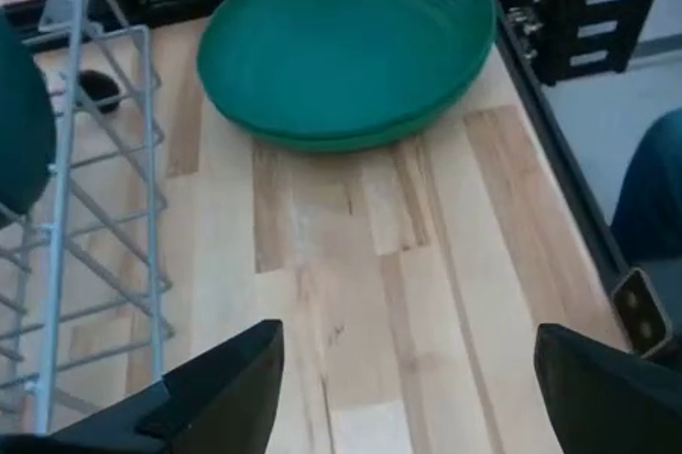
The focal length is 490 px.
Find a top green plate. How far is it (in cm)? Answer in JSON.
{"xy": [333, 59], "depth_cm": 44.4}
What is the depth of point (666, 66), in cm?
152.6
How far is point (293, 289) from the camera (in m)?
0.344
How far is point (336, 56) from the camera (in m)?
0.445
